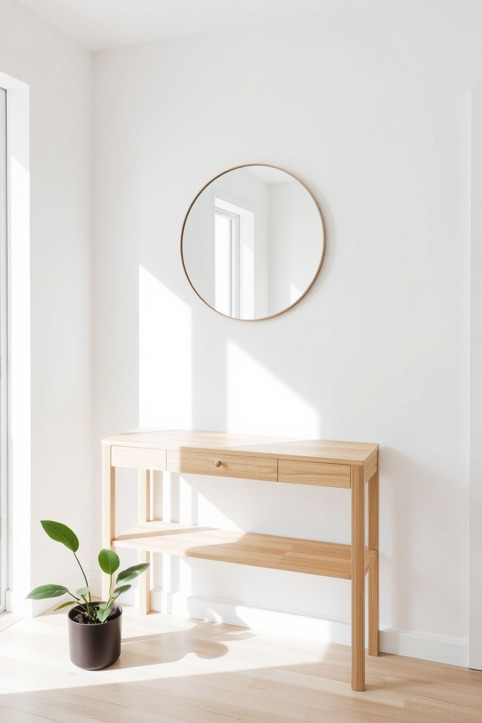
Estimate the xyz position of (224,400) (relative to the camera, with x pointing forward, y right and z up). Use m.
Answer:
(2.66, -0.08, -0.17)

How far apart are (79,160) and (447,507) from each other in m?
2.25

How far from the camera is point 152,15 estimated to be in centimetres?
250

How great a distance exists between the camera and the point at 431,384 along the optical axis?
7.61 ft

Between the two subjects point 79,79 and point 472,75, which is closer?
point 472,75

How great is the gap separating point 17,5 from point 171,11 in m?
0.63

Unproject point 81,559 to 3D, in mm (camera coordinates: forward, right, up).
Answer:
(2904, -783, -971)

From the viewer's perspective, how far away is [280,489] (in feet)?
8.34

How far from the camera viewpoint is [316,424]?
8.19 ft

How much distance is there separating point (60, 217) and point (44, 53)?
700 mm

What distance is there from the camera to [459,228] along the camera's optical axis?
88.9 inches

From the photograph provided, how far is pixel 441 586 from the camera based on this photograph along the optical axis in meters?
2.32

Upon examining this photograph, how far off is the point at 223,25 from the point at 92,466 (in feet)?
6.95

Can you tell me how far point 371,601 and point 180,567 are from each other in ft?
2.86

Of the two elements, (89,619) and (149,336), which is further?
(149,336)

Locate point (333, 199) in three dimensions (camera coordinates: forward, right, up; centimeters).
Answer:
(244, 38, 67)

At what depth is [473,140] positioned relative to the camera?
2.18m

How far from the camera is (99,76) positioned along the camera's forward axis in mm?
2865

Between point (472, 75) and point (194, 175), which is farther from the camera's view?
point (194, 175)

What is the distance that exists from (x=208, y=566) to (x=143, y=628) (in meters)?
0.37

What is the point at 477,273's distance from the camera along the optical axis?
2.20 metres
